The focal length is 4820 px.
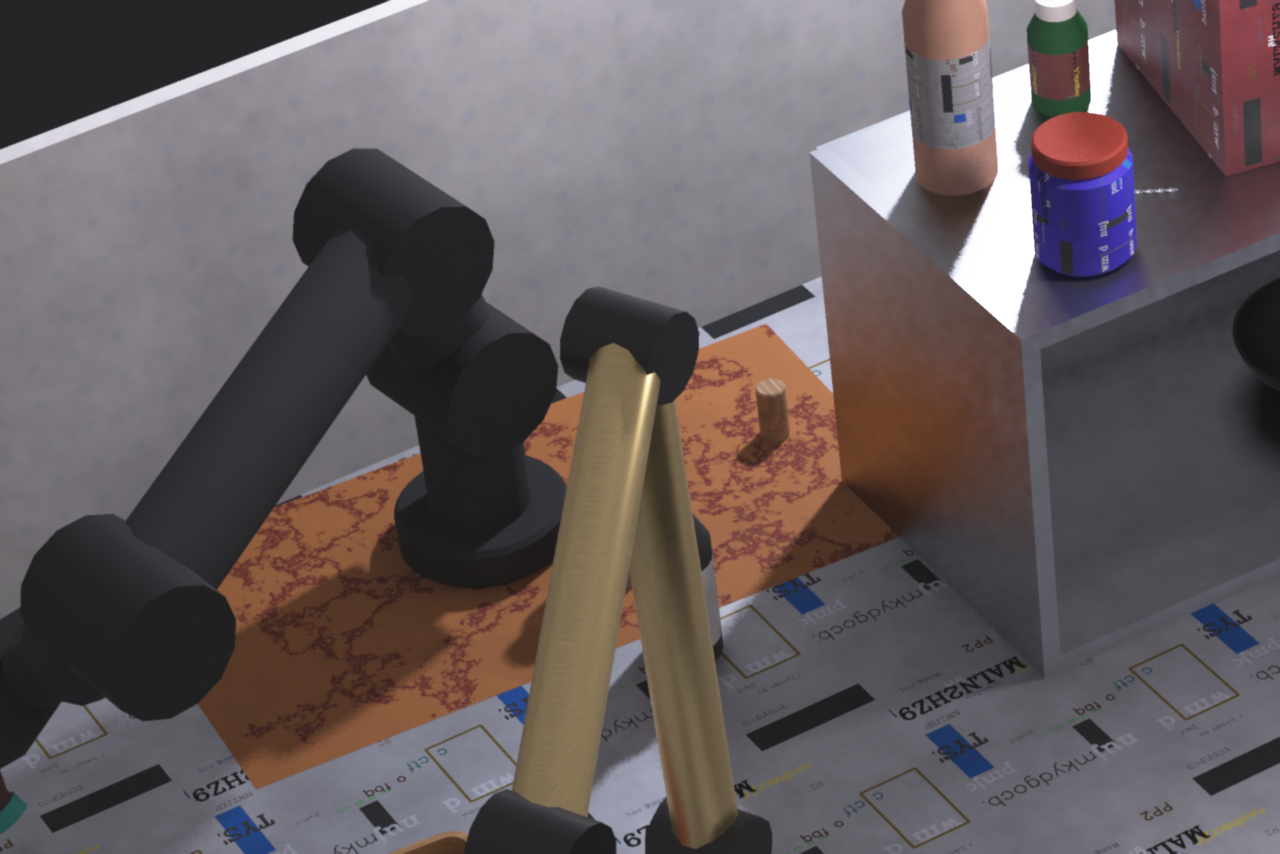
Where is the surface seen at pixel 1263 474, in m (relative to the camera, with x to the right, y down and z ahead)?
(0.468, 0.036, 3.619)

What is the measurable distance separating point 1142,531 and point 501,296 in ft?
2.643

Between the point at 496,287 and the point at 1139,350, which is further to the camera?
the point at 496,287

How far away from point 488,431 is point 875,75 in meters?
0.854

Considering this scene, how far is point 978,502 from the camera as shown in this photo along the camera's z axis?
3.468 meters

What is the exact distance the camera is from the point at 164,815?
345.7 cm

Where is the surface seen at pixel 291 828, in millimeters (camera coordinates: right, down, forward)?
(-248, 286, 3431)

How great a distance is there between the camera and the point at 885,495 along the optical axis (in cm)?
362.2

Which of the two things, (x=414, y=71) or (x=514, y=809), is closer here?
(x=514, y=809)

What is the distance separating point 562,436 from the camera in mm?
3773

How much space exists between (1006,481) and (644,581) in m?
0.434

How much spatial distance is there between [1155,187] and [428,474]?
0.597 m

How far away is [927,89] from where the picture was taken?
11.156ft

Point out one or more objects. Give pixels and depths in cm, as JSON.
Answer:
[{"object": "cylinder", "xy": [772, 410], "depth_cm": 371.9}]

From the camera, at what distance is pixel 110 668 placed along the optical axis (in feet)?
10.388

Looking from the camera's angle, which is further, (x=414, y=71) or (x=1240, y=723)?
(x=414, y=71)

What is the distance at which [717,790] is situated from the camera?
125.06 inches

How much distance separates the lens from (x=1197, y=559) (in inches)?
139.60
